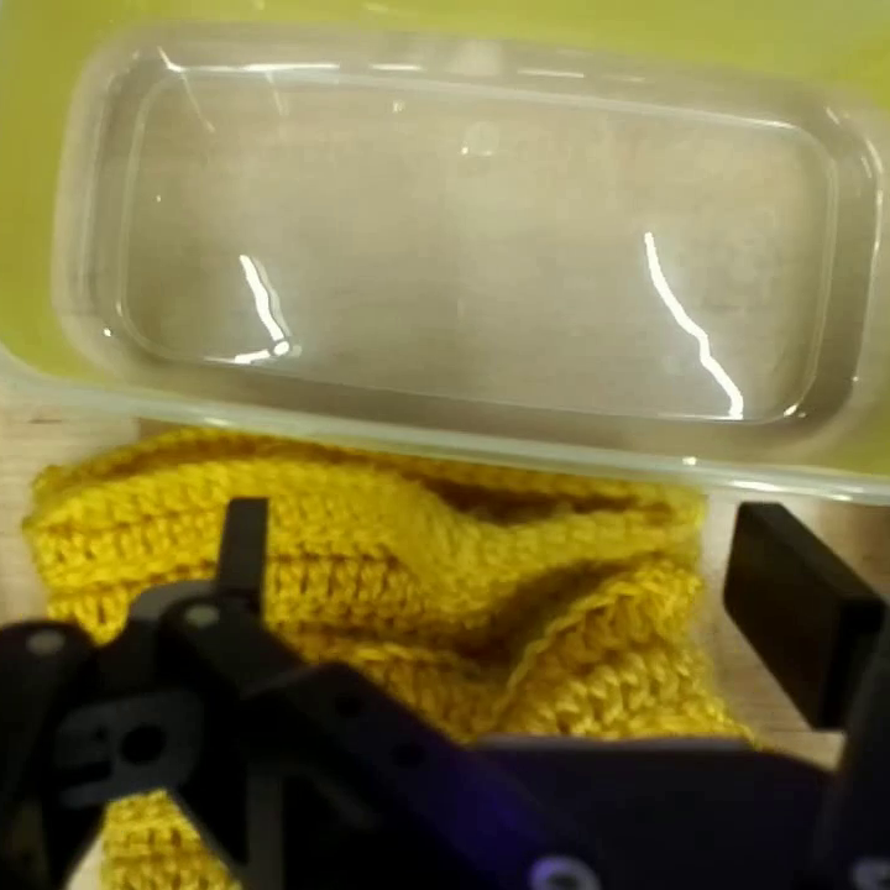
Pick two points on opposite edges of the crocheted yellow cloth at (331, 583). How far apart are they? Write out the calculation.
Physical size ≈ 16.4 cm
Edges: (31, 547), (688, 627)
Size in the image = √((688 − 31)² + (627 − 547)²) = 662 px
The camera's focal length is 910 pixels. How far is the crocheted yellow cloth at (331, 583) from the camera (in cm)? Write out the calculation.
Distance = focal length × physical size ÷ size in the image = 910 × 16.4 ÷ 662 = 22.5 cm
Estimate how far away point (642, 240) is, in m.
0.252
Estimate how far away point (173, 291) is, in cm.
26.1
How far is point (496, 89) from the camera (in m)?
0.253
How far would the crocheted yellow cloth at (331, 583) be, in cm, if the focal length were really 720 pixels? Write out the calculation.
Distance = focal length × physical size ÷ size in the image = 720 × 16.4 ÷ 662 = 17.8 cm
